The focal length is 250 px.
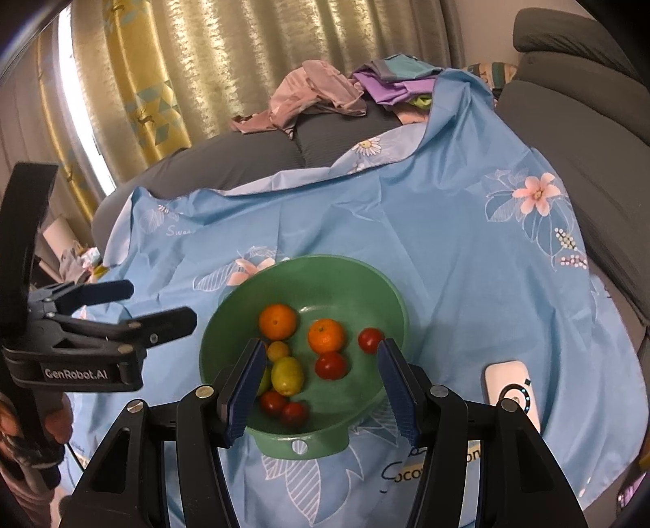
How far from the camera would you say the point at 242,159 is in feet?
1.874

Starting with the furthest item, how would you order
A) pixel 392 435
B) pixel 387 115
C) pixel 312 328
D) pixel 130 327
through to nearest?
1. pixel 387 115
2. pixel 312 328
3. pixel 392 435
4. pixel 130 327

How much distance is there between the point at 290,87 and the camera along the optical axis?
51.3 cm

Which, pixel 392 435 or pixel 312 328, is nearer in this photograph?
pixel 392 435

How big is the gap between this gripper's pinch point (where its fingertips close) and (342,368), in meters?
0.126

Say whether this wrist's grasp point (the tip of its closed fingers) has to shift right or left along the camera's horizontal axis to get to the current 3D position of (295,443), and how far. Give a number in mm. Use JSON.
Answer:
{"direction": "left", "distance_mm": 20}

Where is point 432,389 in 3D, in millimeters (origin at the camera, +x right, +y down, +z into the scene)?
(37, 37, 73)

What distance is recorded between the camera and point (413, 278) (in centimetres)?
33.6

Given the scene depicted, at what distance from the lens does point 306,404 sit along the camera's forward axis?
0.237 meters

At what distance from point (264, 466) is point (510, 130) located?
29.64 inches

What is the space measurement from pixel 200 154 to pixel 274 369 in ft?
2.006

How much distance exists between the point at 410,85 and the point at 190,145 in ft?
3.084

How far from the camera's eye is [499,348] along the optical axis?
0.767ft

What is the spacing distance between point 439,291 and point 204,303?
36.1 cm

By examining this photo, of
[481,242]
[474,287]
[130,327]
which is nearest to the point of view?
[130,327]

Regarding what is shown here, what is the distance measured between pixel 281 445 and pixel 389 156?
56.6cm

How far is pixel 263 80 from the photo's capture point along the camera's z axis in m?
0.747

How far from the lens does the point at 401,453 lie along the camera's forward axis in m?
0.171

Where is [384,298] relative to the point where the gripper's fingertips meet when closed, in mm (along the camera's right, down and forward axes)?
(60, -16, 116)

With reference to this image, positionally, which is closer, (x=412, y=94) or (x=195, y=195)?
(x=412, y=94)

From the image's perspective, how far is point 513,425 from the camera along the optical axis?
4.9 cm

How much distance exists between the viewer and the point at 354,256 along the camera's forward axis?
39.3cm

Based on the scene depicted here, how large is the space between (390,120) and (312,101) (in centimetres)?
20.9

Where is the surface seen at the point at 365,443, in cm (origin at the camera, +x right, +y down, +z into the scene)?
(3.8, 15.4, 19.5)

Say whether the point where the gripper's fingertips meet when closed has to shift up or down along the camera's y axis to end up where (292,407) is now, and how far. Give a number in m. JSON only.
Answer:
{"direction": "down", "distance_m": 0.089}

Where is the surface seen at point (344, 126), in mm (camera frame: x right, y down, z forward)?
(52, -383, 546)
